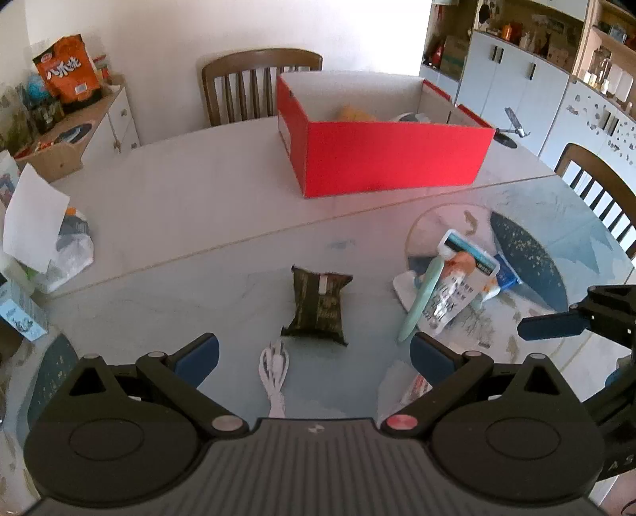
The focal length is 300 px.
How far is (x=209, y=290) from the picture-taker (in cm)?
26.7

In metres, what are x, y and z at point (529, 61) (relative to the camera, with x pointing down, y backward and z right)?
(-1.420, -1.293, 1.514)

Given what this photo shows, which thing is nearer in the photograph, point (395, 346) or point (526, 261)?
point (395, 346)

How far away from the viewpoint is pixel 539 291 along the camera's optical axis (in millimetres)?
280

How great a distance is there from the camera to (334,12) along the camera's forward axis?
2.630ft

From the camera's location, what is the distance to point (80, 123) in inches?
19.58

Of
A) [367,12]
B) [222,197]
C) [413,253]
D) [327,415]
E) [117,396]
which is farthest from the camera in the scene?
[367,12]

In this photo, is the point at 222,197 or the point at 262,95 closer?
the point at 222,197

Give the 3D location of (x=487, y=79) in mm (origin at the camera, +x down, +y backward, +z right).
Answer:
(-1465, -1728, 1378)

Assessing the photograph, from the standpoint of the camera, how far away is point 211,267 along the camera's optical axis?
0.283 m

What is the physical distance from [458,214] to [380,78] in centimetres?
27.0

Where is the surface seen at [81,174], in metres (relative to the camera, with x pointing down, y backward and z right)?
(-0.158, -0.391, -0.415)

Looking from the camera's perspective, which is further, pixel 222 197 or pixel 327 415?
pixel 222 197

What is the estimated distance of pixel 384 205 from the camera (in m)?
0.354

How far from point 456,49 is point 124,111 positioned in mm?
2584

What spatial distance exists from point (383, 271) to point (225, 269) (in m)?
0.156

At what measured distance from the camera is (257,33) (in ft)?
2.588

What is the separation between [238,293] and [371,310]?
12.2 centimetres

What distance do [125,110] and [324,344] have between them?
0.922 meters

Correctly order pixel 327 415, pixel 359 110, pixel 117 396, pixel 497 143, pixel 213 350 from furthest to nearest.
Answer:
pixel 497 143, pixel 359 110, pixel 327 415, pixel 213 350, pixel 117 396

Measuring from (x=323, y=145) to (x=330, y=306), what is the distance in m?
0.169

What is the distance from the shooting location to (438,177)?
371 mm

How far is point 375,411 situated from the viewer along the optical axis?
205 millimetres
